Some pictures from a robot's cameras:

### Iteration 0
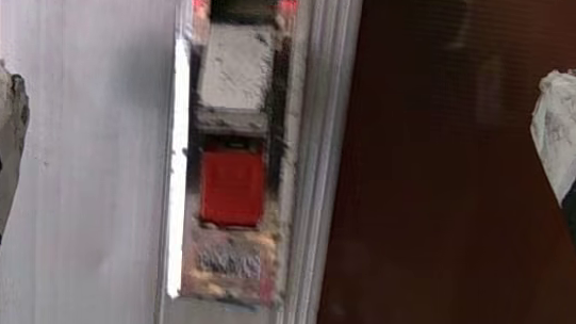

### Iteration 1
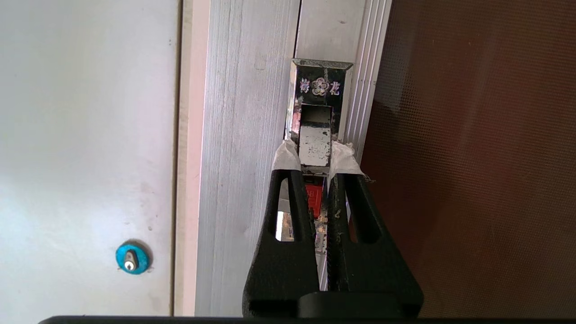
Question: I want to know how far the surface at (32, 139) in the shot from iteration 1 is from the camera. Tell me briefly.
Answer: Its depth is about 362 mm.

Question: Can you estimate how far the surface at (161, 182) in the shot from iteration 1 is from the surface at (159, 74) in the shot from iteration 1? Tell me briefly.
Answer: Somewhere around 132 mm.

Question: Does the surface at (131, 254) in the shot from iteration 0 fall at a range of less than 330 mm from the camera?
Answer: Yep

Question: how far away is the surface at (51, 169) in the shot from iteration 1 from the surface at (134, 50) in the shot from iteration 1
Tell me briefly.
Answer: Best guess: 193 mm.

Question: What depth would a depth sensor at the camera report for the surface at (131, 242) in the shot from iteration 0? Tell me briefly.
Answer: Approximately 137 mm.

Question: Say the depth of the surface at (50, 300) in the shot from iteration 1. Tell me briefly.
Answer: About 417 mm from the camera.

